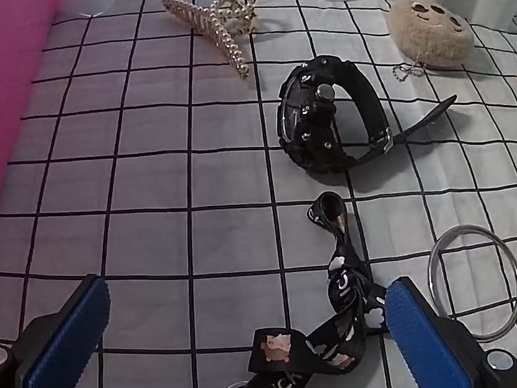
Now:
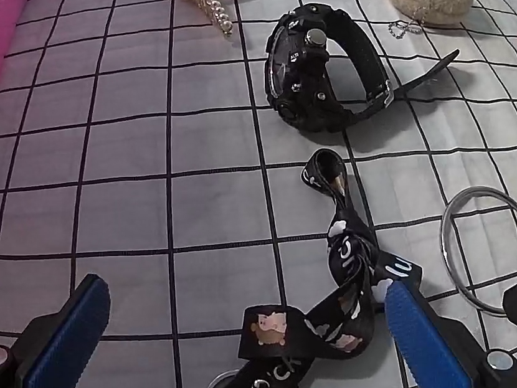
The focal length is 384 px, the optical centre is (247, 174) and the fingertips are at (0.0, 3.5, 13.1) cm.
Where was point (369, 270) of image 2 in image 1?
[363, 300]
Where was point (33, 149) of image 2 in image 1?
[62, 176]
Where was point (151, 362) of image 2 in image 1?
[171, 373]
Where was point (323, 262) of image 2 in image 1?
[323, 291]
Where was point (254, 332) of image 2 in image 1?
[263, 350]
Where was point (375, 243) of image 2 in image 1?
[369, 276]
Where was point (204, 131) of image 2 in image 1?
[221, 169]
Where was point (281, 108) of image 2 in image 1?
[291, 152]
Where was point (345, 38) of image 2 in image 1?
[351, 87]
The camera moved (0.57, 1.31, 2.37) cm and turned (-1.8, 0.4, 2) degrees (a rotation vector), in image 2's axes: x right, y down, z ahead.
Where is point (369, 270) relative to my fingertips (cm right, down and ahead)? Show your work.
Same point in image 1: (363, 300)
Lens distortion: too large to triangulate
Depth by eye ≈ 14.4 cm
Right of the camera ≈ 4.9 cm
Down from the camera ≈ 3.8 cm
Offset = (right, down, depth) - fingertips = (4.9, 3.8, 14.4) - (0.0, 3.5, 13.1) = (4.9, 0.3, 1.3) cm
Would closing now pinch that exact spot? maybe
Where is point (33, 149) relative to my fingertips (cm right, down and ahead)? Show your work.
Same point in image 1: (62, 176)
Lens distortion: too large to triangulate
Depth by eye ≈ 19.2 cm
Right of the camera ≈ -12.1 cm
Down from the camera ≈ -1.4 cm
Offset = (right, down, depth) - fingertips = (-12.1, -1.4, 19.2) - (0.0, 3.5, 13.1) = (-12.1, -4.9, 6.1) cm
Would closing now pinch that exact spot? no
